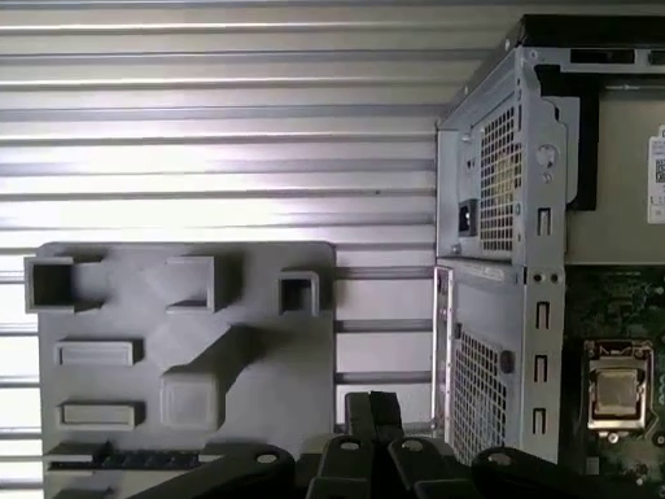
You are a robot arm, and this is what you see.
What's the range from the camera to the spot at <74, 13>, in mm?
Its depth is about 375 mm.
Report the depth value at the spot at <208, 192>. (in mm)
Depth: 377 mm.
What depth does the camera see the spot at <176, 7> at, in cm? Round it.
Close to 37 cm.
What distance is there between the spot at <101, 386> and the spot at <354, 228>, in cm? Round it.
My estimate is 22 cm.
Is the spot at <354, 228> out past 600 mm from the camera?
No.
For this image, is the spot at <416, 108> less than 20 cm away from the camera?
No.
